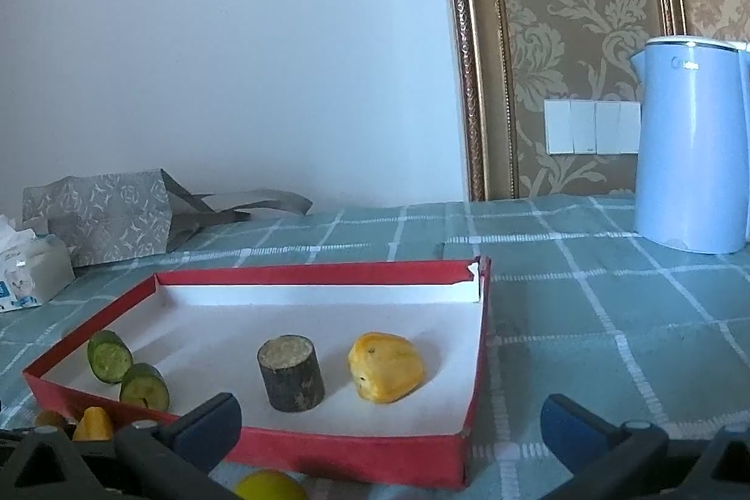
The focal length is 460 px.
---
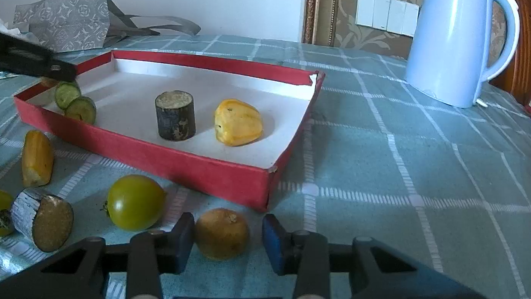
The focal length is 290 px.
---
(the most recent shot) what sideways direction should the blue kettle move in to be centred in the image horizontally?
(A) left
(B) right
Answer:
A
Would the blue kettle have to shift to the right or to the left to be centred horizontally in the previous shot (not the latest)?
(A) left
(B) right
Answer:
A
